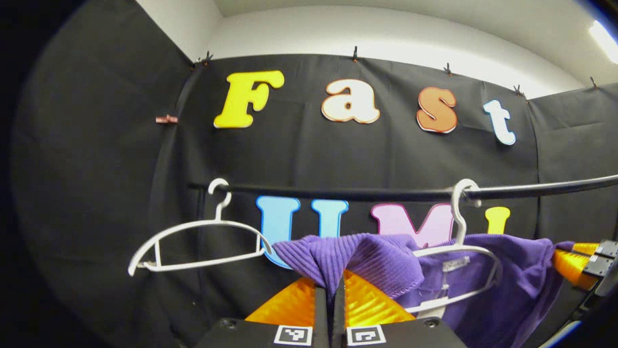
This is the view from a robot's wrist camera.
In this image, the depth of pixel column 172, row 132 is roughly 0.895 m.
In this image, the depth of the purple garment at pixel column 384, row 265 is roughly 0.124 m.
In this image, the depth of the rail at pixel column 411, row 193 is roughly 0.244 m.
